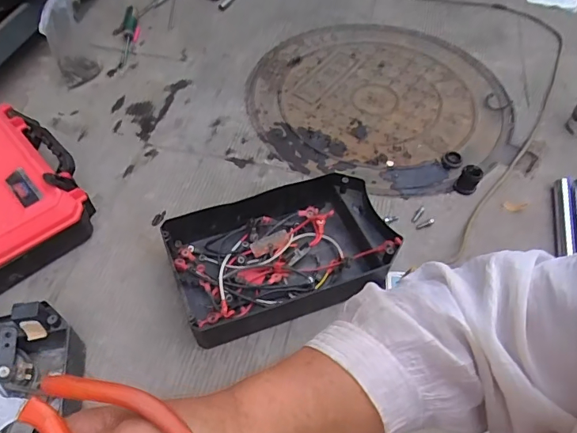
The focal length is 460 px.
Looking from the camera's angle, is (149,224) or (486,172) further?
(486,172)

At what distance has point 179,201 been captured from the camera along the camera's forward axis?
0.881 m

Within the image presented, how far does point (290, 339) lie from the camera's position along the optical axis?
28.07 inches

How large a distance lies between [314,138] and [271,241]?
13.17 inches

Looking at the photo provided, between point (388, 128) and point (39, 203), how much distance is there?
0.739 metres

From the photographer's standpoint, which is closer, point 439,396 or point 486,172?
point 439,396

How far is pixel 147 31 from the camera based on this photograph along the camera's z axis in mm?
1283

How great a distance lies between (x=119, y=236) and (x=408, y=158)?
24.26 inches

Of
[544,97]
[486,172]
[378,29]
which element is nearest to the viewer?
[486,172]

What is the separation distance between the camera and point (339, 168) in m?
0.978

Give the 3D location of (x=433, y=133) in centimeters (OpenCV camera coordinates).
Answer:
(32.6, -18.5, 106.1)

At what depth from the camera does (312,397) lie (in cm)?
24.8

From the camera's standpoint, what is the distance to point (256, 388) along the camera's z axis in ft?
0.806

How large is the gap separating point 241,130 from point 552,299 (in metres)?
0.834

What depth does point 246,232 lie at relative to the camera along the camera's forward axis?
82.5cm

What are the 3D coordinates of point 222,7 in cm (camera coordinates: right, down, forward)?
(-18.4, -57.7, 131.5)

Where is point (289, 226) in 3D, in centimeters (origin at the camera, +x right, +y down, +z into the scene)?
(0.1, 2.0, 82.3)

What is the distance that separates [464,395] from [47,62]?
125.7 cm

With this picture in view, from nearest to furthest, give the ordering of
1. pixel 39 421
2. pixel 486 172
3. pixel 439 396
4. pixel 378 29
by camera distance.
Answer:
pixel 39 421, pixel 439 396, pixel 486 172, pixel 378 29

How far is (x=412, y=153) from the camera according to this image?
1015mm

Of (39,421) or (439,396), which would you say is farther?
(439,396)

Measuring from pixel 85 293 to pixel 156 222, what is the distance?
7.24 inches

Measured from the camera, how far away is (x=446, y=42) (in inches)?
51.76
